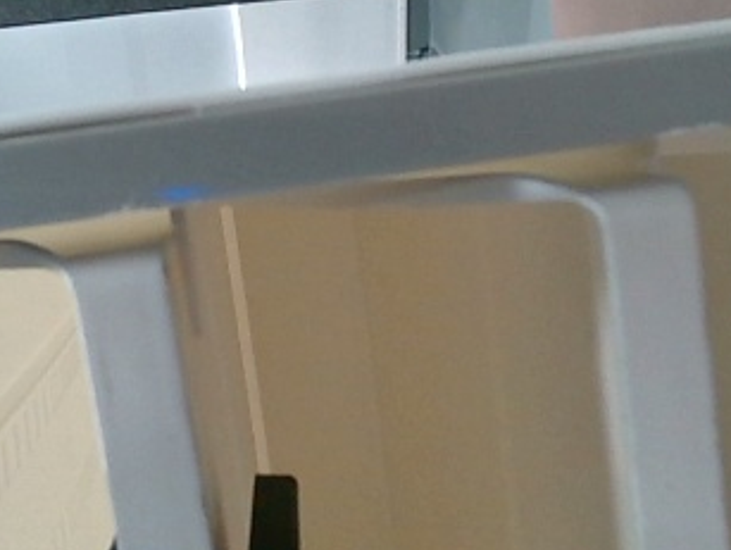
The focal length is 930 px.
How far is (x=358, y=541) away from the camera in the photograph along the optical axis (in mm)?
329

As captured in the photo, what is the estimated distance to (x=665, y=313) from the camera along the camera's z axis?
12.2 cm

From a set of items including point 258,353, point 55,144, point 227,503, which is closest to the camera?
point 55,144

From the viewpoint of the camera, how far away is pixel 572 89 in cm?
11.4

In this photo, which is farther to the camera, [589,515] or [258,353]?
[258,353]

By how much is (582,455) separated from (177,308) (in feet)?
0.23

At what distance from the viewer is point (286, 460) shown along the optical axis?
12.49 inches

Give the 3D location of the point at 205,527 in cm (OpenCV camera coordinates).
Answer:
(-2.1, 3.2, 12.0)

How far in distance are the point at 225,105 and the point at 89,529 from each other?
0.25m

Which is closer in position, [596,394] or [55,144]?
[55,144]

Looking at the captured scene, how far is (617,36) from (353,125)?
36 millimetres

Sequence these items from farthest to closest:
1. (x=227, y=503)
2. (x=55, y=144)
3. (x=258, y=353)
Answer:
(x=258, y=353)
(x=227, y=503)
(x=55, y=144)

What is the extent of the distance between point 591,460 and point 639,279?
1.36 inches

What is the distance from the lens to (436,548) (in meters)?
0.30

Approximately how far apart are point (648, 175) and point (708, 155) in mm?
43

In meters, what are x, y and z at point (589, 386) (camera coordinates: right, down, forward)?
(0.032, 0.016, 0.139)

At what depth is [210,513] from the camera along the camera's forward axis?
0.12m

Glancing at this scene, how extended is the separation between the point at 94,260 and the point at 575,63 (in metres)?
0.06

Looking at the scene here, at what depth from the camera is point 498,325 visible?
0.685ft

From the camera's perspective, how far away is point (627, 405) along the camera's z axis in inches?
4.87

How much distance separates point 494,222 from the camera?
0.653ft

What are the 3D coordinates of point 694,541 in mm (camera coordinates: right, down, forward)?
(42, 34, 127)
